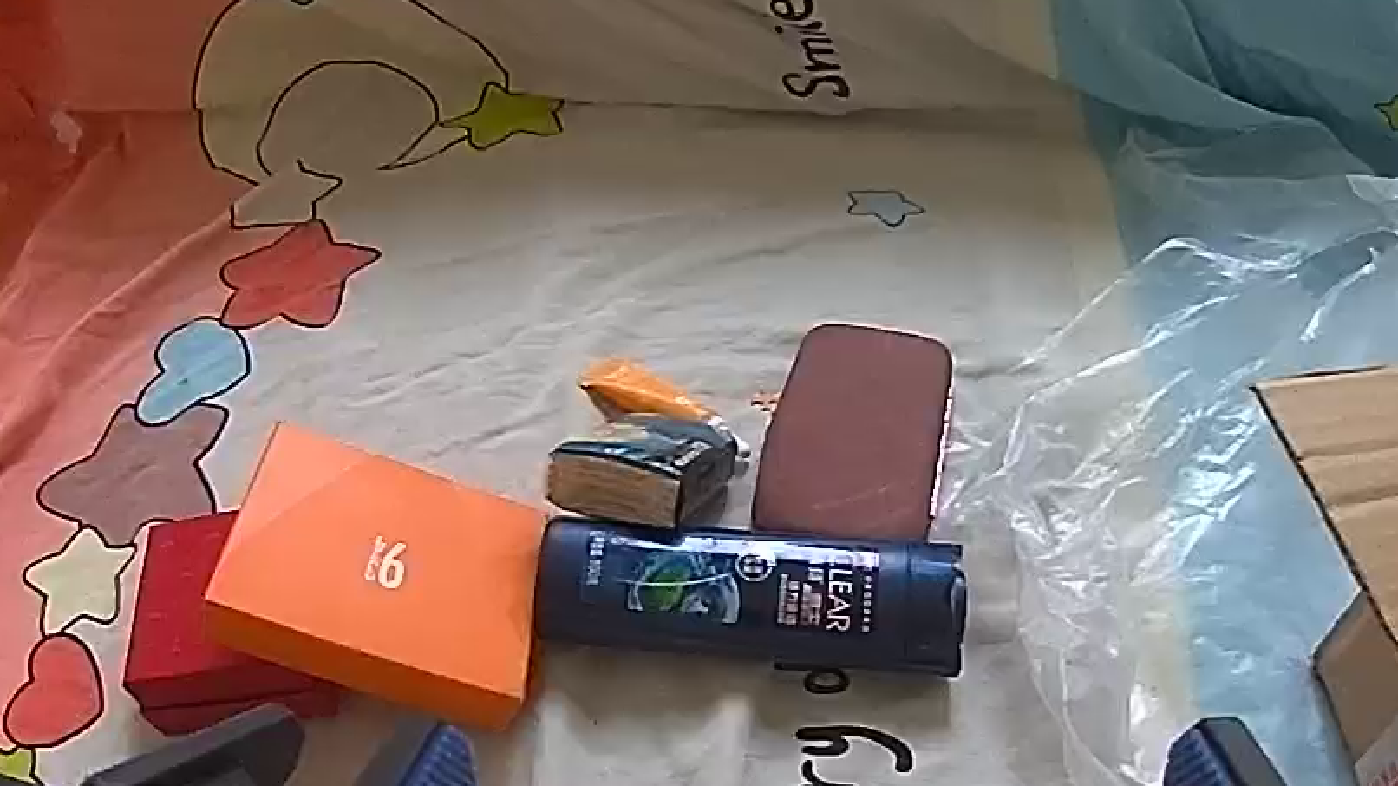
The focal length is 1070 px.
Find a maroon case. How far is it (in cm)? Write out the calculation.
Location: (857, 436)
Edge pixels: (769, 422), (942, 449)
Size in pixels = sqrt((942 - 769)^2 + (449 - 422)^2) = 175 px
Real size: about 6.4 cm
Distance from the camera = focal length * real size / size in pixels = 1070 * 6.4 / 175 = 39.1 cm
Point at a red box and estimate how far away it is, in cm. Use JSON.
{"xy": [176, 615], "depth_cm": 30.1}
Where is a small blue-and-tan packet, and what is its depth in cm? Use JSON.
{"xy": [640, 476], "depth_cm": 32.6}
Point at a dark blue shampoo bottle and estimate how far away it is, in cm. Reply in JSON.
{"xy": [753, 601], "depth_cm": 32.2}
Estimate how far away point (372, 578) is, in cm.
30.0
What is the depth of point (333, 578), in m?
0.292
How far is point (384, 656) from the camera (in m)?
0.286
